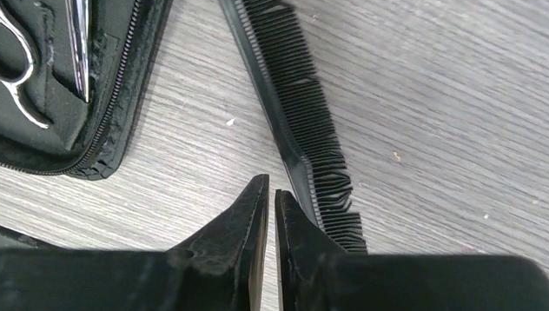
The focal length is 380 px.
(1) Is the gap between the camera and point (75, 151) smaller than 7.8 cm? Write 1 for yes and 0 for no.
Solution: 0
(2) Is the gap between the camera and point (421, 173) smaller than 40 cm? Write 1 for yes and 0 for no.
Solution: 1
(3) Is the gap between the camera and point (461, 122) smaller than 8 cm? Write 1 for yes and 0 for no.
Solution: 0
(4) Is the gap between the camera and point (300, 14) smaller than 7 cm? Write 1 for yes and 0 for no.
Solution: 0
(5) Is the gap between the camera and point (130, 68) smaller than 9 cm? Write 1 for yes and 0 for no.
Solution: 0
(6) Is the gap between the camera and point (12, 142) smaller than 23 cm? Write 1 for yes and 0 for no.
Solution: 1
